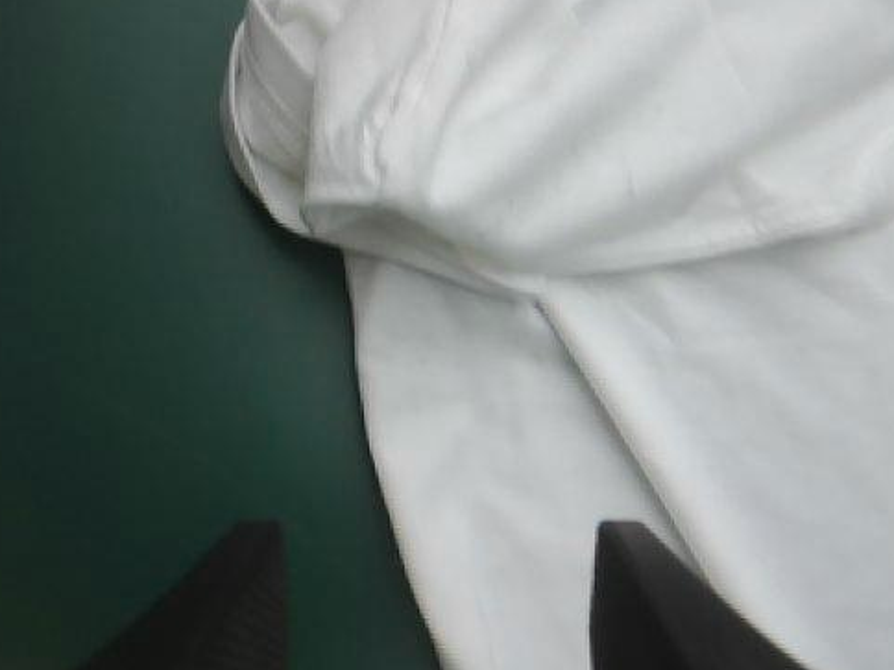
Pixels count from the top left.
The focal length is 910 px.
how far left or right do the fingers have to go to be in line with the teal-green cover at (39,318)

4.7 inches left.

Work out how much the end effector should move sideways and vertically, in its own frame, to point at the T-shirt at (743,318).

4.0 inches right / 1.1 inches down.

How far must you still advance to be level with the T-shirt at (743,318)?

7.3 inches.

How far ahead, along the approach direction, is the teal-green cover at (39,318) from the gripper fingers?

6.3 inches.

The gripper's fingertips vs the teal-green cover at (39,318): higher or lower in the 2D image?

Lower.

